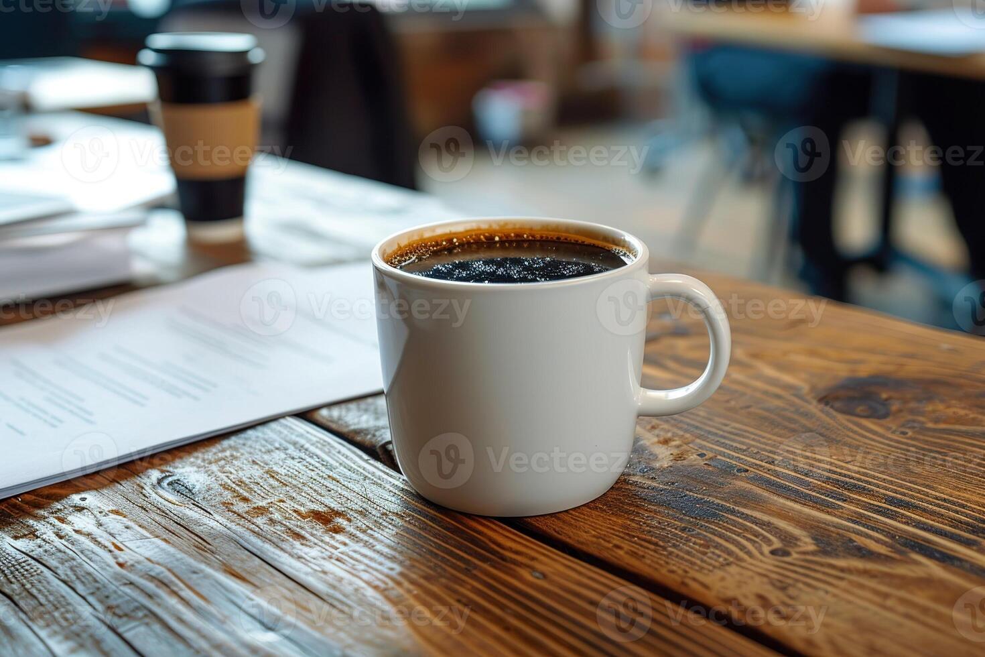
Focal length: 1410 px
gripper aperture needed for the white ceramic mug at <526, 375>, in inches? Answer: Around 4.1 in across.
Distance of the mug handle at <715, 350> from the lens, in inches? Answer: The camera is 20.1 in from the mug handle at <715, 350>.
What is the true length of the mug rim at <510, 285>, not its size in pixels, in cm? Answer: Somewhere around 9.9 cm.
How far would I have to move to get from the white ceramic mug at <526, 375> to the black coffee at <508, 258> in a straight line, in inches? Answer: Close to 2.3 in.
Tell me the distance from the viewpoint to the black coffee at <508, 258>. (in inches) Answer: 20.6 in, roughly.
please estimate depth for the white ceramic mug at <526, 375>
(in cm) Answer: The camera is 48.1 cm from the white ceramic mug at <526, 375>.
